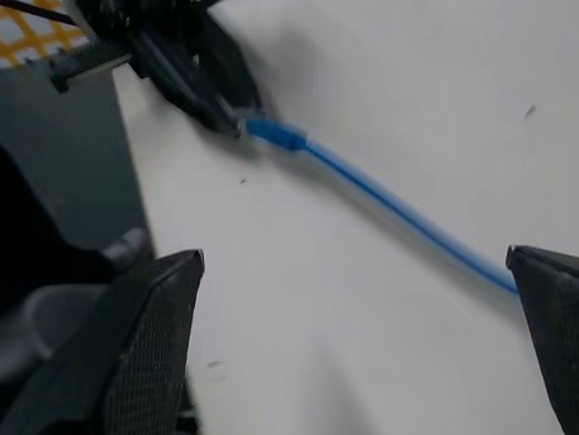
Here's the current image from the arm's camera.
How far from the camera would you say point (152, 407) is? 7.2 centimeters
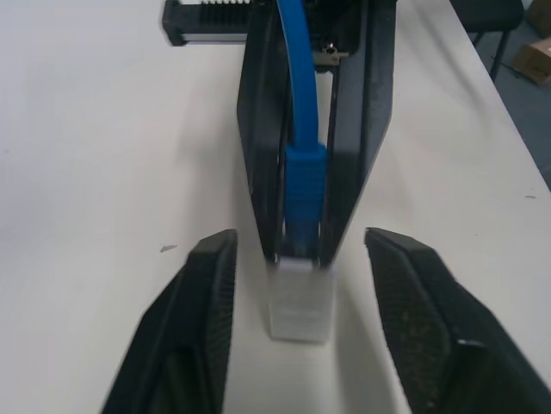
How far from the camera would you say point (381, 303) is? 9.8 centimeters
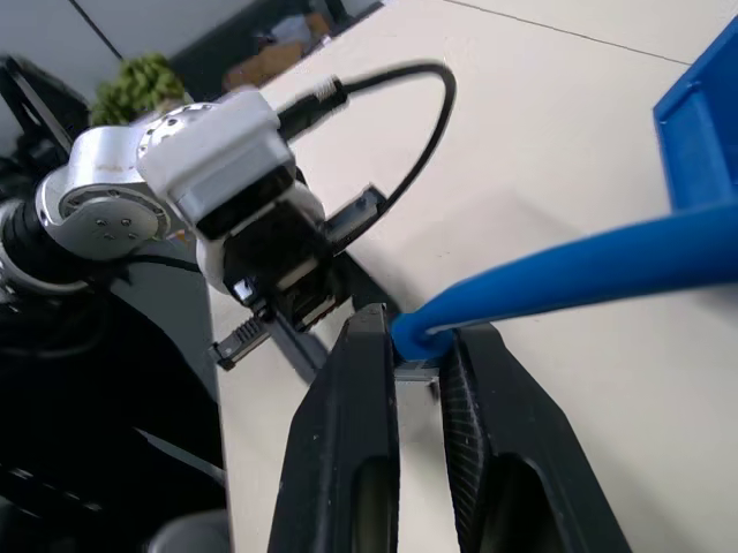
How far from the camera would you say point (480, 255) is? 27.8 centimeters
